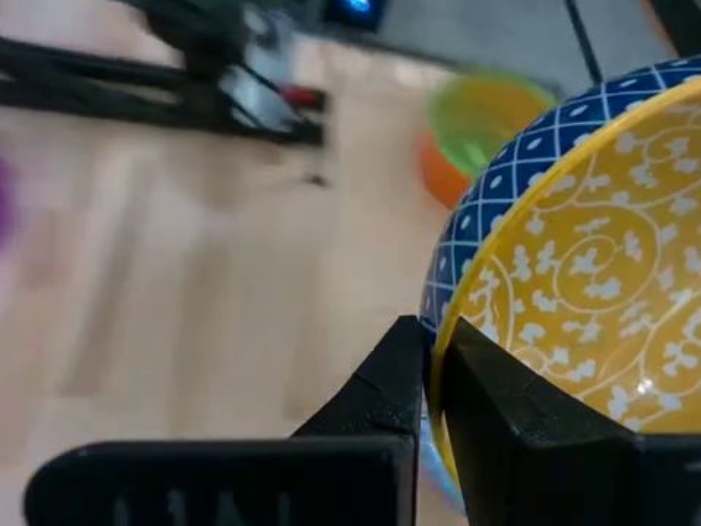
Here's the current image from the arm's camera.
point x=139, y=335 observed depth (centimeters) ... 41.4
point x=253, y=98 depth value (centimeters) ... 51.8
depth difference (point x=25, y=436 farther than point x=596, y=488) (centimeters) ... 32.6
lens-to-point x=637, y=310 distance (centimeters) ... 13.2
